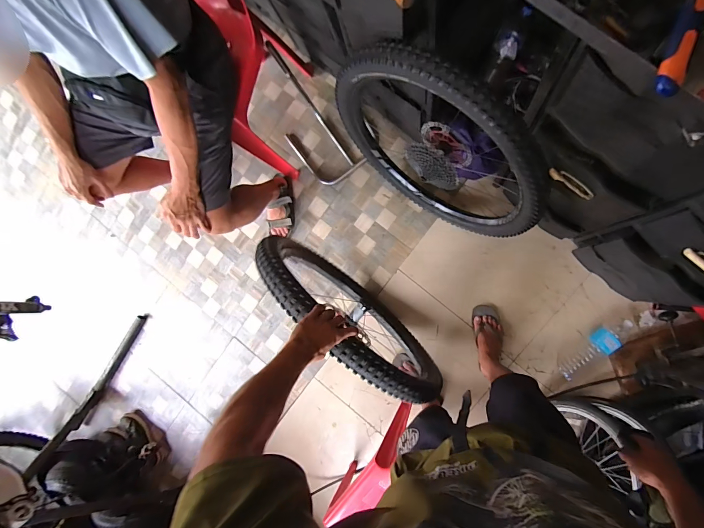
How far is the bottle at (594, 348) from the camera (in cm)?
126.3
